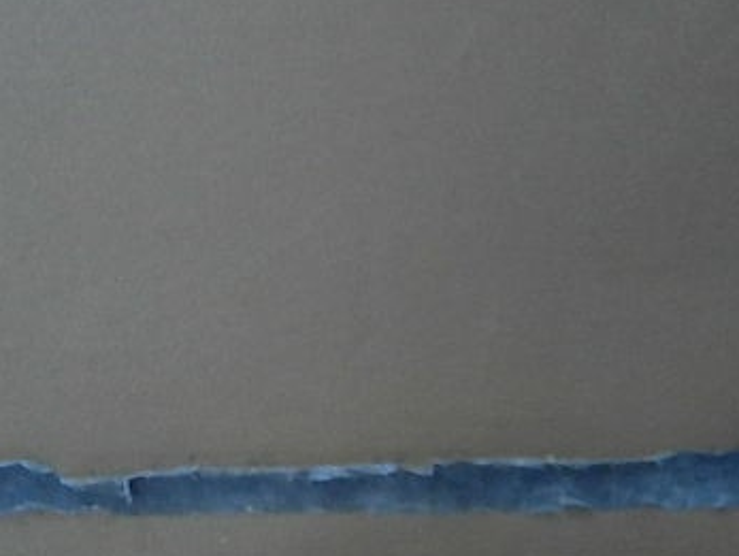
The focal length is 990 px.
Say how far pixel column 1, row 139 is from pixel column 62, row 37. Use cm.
2.1 cm

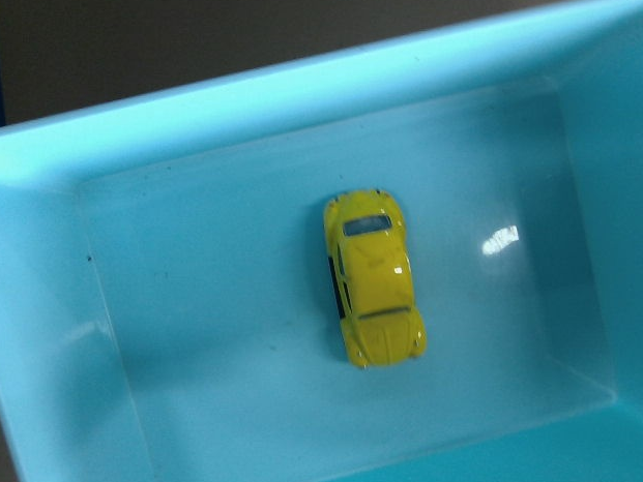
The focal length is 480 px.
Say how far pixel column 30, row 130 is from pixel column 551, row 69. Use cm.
27.0 cm

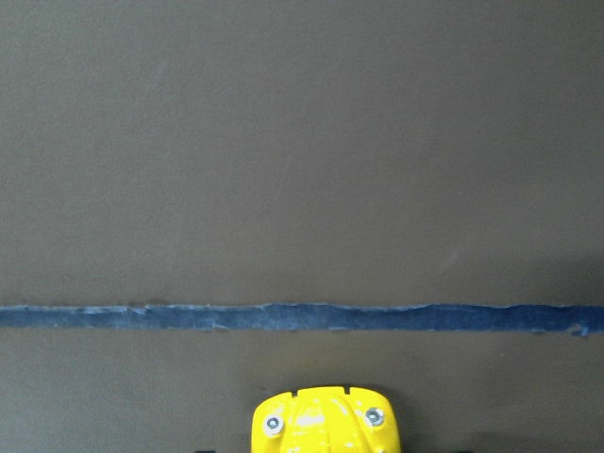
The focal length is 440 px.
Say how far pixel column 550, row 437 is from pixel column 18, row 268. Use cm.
19.3 cm

